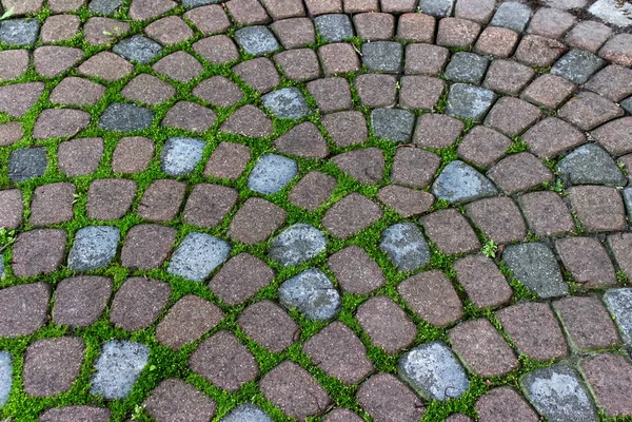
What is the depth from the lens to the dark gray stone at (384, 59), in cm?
350.0
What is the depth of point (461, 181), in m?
2.916
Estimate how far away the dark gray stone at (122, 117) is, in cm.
319.5
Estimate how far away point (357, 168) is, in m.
2.996
